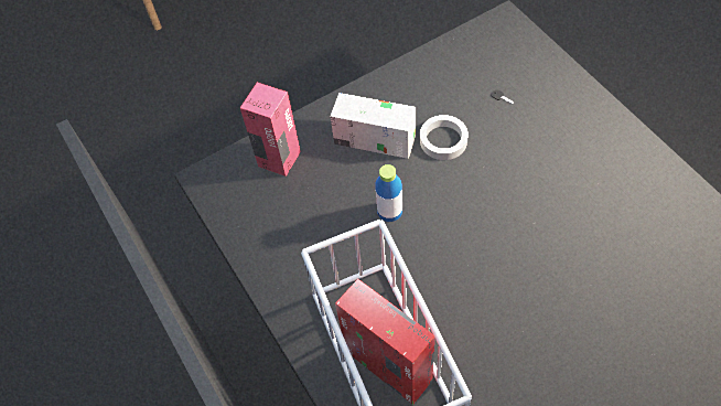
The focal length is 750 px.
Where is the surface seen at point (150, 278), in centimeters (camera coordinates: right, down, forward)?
(-32.2, 11.6, 116.6)

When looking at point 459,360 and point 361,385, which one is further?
point 459,360

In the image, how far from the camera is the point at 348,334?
1263mm

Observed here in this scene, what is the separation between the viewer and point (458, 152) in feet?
5.12

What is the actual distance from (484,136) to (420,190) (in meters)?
0.19

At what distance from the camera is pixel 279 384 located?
6.877 feet

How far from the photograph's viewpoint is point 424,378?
1.26 m

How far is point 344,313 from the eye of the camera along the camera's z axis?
119.0cm

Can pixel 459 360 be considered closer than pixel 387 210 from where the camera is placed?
Yes

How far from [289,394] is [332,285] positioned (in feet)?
2.52

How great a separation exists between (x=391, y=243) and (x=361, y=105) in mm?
381

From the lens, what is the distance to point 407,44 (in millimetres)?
2734

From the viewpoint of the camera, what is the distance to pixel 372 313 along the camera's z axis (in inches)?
46.07

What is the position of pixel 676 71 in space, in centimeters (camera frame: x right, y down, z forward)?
(111.2, -46.4, 259.4)

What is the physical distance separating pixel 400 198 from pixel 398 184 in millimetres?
43

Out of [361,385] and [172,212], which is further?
[172,212]

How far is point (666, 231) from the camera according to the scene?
1450mm
